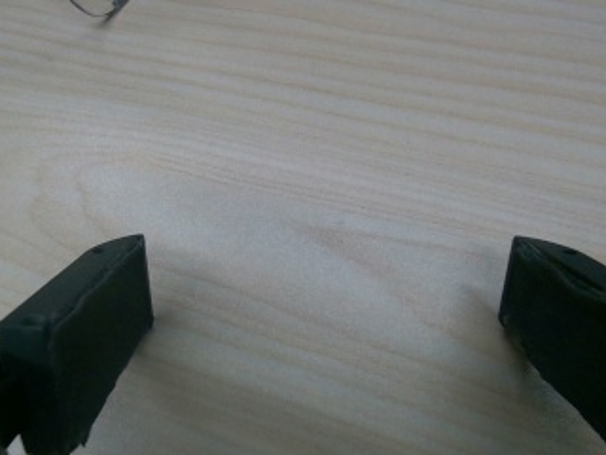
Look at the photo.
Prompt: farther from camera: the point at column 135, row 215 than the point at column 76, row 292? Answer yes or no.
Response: Yes

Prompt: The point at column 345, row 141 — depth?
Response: 0.127 meters

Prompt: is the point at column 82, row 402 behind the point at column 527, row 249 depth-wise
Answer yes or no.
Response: No

